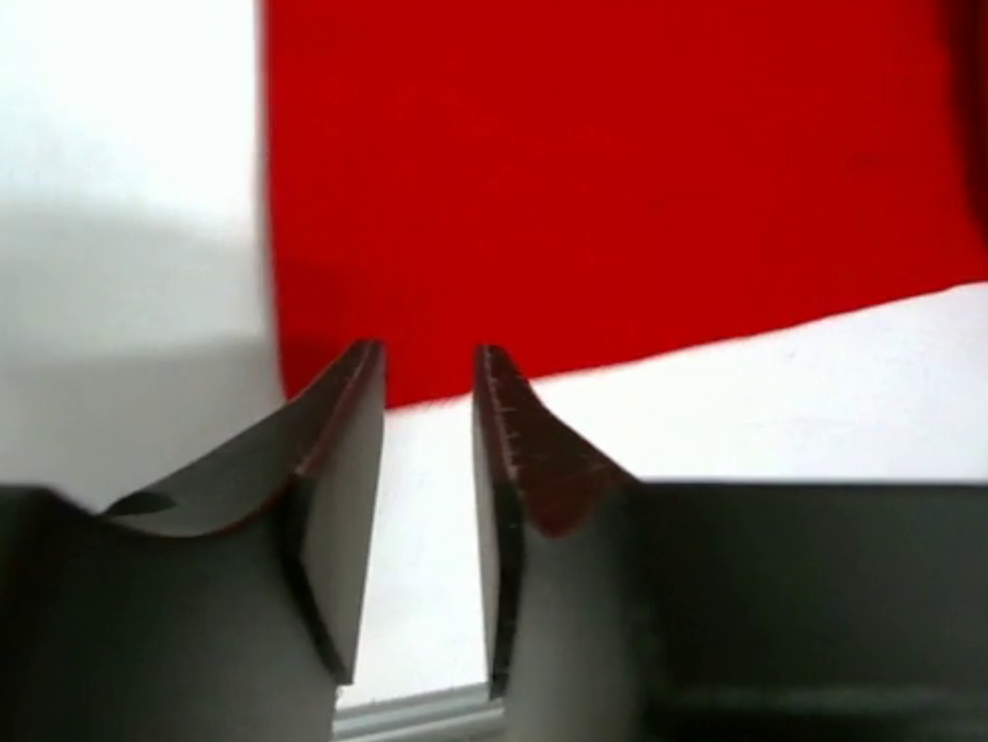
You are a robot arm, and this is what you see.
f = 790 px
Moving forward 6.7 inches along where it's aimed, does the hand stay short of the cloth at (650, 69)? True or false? false
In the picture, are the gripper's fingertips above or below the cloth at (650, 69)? below
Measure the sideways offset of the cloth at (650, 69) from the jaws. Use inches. right by 2
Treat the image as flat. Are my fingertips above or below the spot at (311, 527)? above
